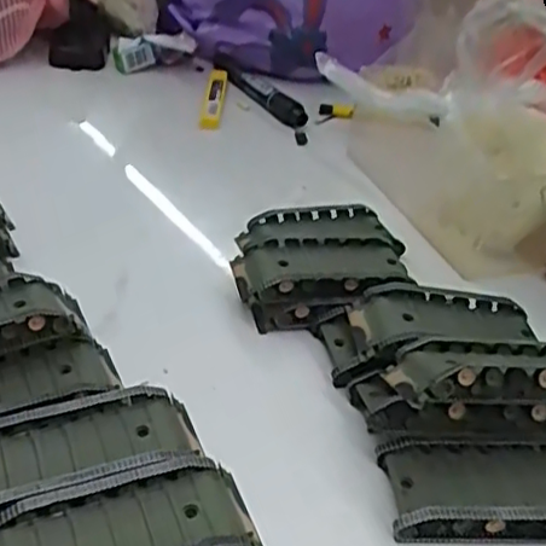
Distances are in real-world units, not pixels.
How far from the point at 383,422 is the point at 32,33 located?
52.6cm

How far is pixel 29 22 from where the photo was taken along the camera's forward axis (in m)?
0.650

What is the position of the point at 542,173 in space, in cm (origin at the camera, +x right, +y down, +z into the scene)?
(15.9, -5.9, 43.1)

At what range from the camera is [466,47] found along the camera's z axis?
16.70 inches

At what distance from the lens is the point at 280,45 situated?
2.158 ft

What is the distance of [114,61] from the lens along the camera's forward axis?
665mm

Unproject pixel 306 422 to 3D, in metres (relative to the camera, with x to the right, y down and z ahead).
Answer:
(0.016, 0.072, 0.350)

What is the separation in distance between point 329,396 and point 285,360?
0.032 metres

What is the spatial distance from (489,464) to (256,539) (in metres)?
0.109

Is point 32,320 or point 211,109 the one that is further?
point 211,109

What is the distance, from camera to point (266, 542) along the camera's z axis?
0.290 metres

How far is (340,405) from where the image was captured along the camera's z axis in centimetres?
35.7

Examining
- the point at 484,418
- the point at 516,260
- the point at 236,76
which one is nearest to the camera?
the point at 484,418

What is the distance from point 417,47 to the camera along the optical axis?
0.679 m

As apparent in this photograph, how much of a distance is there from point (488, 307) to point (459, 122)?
0.405 feet

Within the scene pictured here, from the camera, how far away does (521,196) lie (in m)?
0.433

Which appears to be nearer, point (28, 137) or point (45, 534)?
point (45, 534)

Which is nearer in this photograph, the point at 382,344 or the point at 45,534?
the point at 45,534

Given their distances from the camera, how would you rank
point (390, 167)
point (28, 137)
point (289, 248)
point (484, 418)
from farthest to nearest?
1. point (28, 137)
2. point (390, 167)
3. point (289, 248)
4. point (484, 418)

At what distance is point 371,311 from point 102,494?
0.163 m

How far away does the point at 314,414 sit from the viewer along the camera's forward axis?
0.354 meters

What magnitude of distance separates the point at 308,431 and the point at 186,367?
7.0 cm

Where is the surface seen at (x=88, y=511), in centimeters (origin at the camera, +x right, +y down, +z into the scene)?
(-7.1, 9.2, 27.9)
